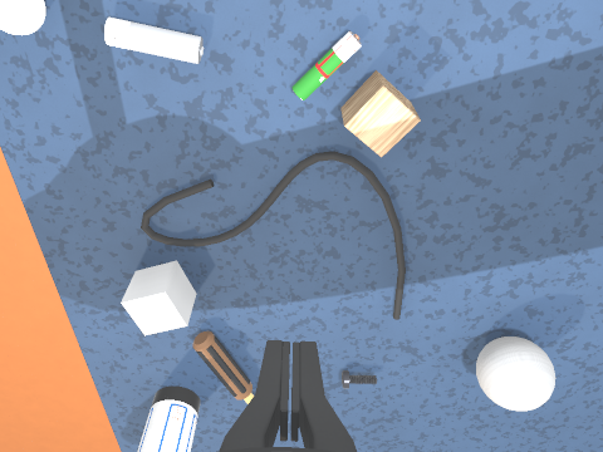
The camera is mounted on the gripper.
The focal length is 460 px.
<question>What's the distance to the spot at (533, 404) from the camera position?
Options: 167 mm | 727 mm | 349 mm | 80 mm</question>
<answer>349 mm</answer>
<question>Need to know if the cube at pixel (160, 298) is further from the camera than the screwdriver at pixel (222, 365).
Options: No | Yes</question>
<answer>No</answer>
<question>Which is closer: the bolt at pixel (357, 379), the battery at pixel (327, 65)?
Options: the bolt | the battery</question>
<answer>the battery</answer>
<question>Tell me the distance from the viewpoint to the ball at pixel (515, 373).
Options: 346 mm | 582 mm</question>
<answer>346 mm</answer>
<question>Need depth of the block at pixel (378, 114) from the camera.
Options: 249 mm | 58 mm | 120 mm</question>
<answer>249 mm</answer>
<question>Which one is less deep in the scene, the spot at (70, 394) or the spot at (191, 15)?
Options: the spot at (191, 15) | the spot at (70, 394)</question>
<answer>the spot at (191, 15)</answer>
